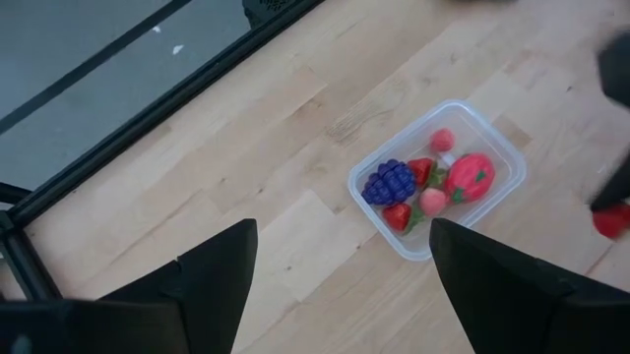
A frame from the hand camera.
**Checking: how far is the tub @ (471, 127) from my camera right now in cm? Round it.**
Its depth is about 38cm.

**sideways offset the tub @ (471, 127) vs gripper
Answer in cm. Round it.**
17cm right.

